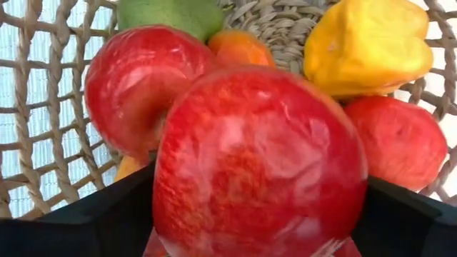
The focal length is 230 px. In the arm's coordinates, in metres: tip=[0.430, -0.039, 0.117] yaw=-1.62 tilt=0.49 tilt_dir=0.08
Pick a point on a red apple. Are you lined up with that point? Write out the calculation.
Red apple: at (260, 164)
Spot straight below the gripper: (250, 169)
Gap right in the image: about 0.002 m
Gap up in the image: about 0.002 m
Image right, in the arm's axes = (cos(yaw), sin(yaw)) = (cos(-1.62), sin(-1.62)) = (-0.049, -0.999)
Image up, in the arm's axes = (-sin(yaw), cos(yaw)) = (0.999, -0.049)
Move = gap right * image right + gap up * image up = 0.002 * (-0.049, -0.999) + 0.002 * (0.999, -0.049) = (0.002, -0.002) m
Target = tip + move = (0.430, -0.039) + (0.002, -0.002) = (0.432, -0.041) m
Length of the move = sqrt(0.002^2 + (-0.002)^2) = 0.003 m
Lined up (within 0.02 m)? 0.003 < 0.02, so yes
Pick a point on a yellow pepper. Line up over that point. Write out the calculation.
Yellow pepper: at (368, 46)
Spot straight below the gripper: (250, 169)
Gap right in the image: about 0.079 m
Gap up in the image: about 0.078 m
Image right, in the arm's axes = (cos(yaw), sin(yaw)) = (cos(-1.62), sin(-1.62)) = (-0.049, -0.999)
Image up, in the arm's axes = (-sin(yaw), cos(yaw)) = (0.999, -0.049)
Move = gap right * image right + gap up * image up = 0.079 * (-0.049, -0.999) + 0.078 * (0.999, -0.049) = (0.074, -0.083) m
Target = tip + move = (0.430, -0.039) + (0.074, -0.083) = (0.504, -0.122) m
Length of the move = sqrt(0.074^2 + (-0.083)^2) = 0.111 m
Lined up to begin with (within 0.02 m)? 0.111 >= 0.02, so no
